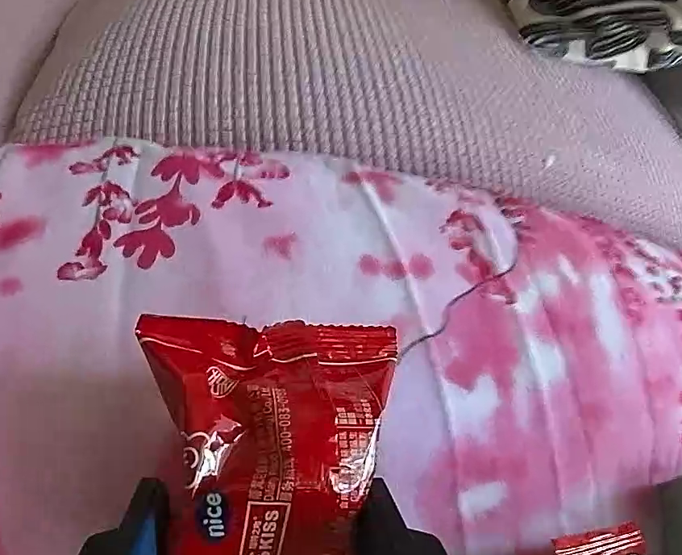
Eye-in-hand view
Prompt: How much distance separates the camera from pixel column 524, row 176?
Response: 27.4 cm.

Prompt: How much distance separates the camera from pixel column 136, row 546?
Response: 7.9 cm.

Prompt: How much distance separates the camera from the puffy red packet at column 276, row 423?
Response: 10.4 cm.

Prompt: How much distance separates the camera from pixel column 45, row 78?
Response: 26.4 cm.

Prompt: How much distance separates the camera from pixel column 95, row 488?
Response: 12.3 cm.

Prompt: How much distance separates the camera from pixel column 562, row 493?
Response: 16.3 cm.

